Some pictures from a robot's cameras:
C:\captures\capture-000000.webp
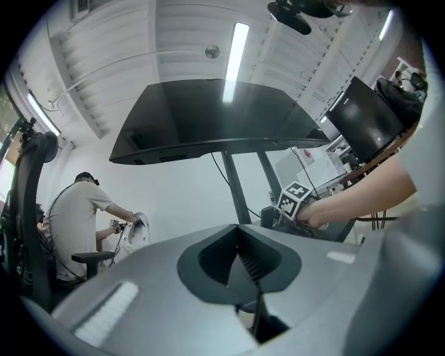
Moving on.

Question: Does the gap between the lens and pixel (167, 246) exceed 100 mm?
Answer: No

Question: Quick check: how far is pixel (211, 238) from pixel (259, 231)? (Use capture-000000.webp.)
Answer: 42 mm

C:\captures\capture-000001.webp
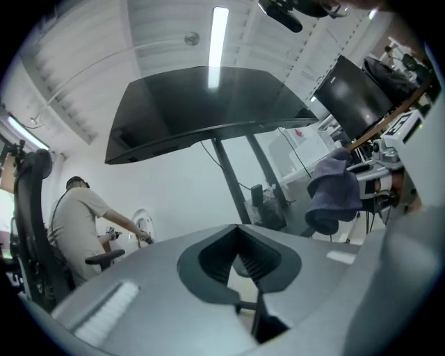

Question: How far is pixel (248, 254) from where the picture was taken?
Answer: 82 mm

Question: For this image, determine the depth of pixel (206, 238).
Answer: 77 mm

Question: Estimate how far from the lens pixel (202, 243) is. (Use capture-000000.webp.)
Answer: 70 mm

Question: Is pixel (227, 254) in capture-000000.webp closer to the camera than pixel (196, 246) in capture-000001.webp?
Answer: No

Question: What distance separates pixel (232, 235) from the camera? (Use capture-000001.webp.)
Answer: 91 mm

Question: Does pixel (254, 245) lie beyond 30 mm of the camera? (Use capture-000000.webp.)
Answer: Yes

